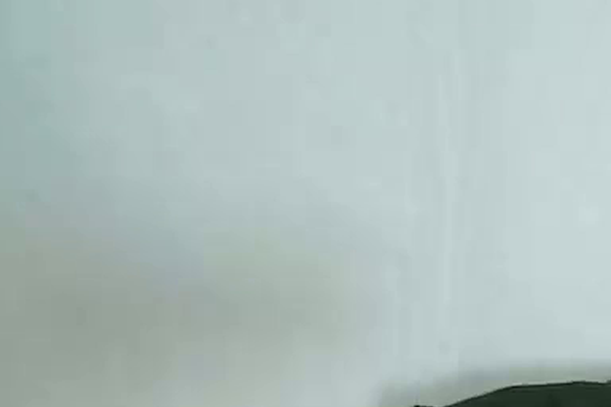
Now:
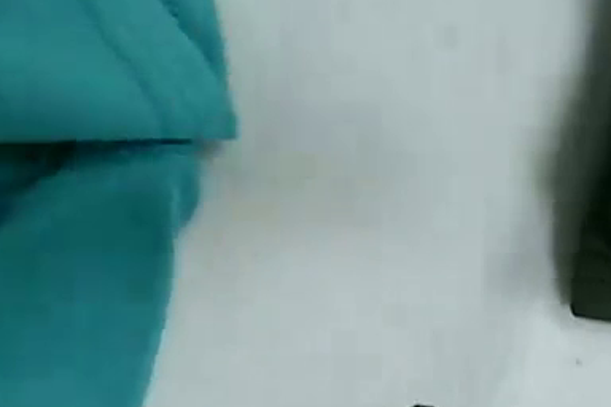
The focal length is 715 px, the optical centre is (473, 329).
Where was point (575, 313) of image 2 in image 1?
out of view
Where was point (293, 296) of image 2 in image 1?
out of view
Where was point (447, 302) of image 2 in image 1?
out of view
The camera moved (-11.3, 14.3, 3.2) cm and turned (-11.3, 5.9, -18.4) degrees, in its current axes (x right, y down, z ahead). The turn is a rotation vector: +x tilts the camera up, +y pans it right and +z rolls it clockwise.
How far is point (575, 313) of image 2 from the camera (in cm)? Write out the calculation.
Match in image 1: out of view, so can't triangulate
Depth by eye: about 20.4 cm
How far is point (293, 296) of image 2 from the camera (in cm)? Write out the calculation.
Match in image 1: out of view, so can't triangulate
Depth by eye: about 19.0 cm
